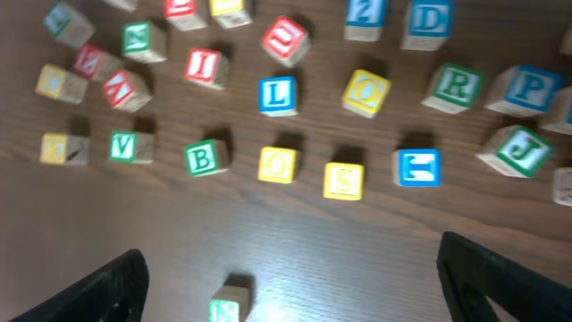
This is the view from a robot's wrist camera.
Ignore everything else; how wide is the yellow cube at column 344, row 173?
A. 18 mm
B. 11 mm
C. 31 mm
C.
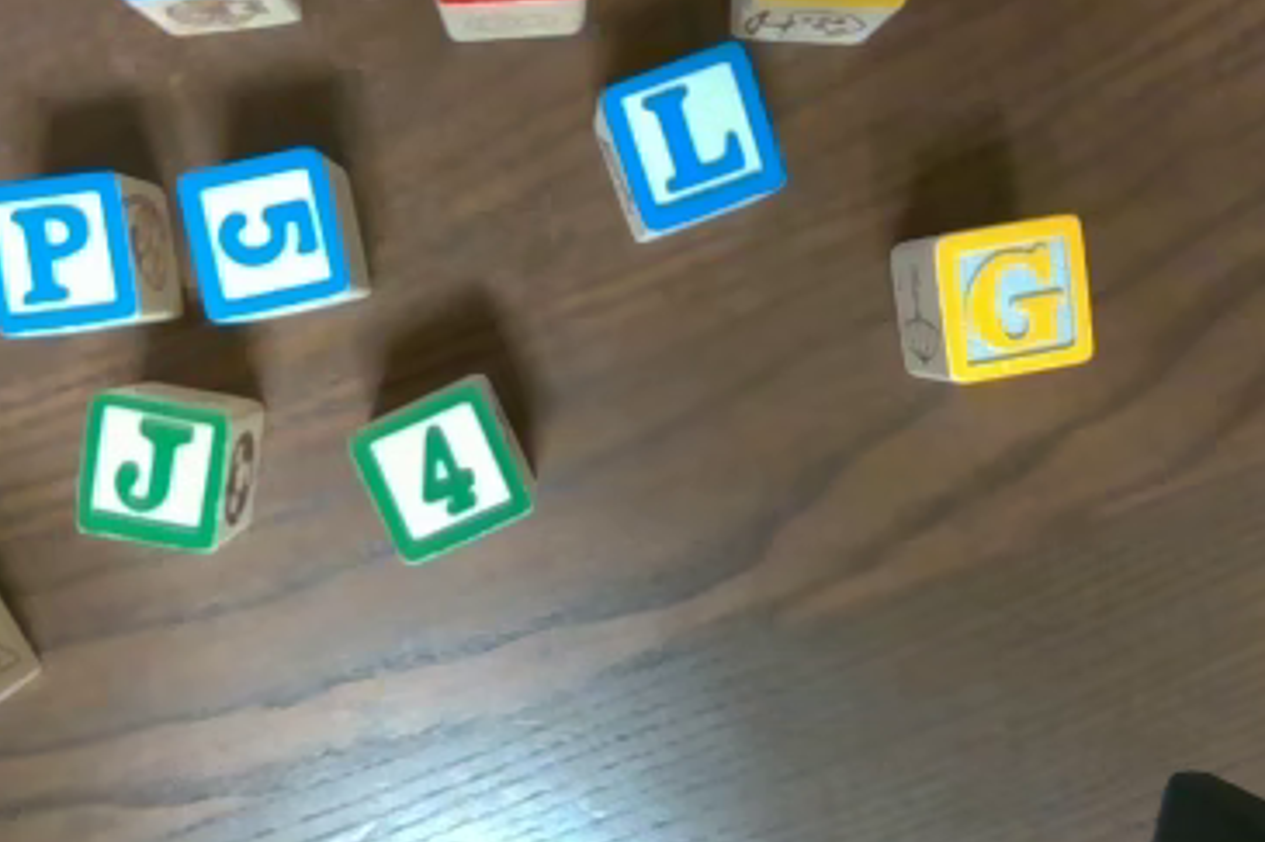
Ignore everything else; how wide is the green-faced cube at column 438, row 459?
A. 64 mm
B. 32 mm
B.
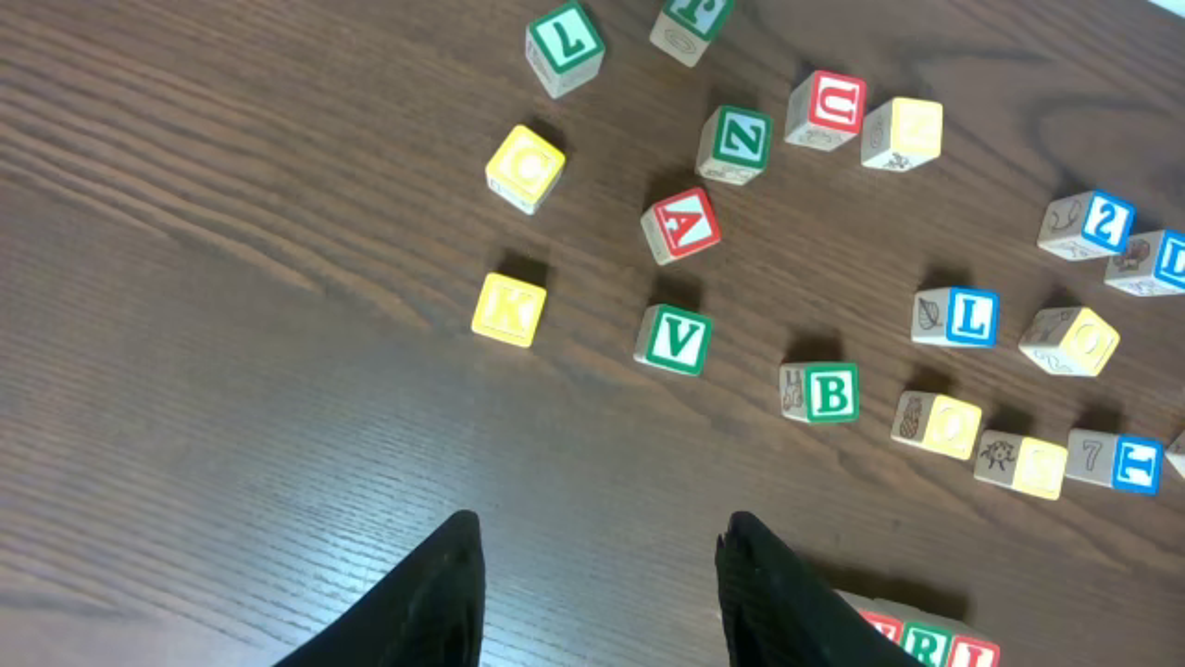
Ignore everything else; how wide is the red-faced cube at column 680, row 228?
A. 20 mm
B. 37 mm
B.
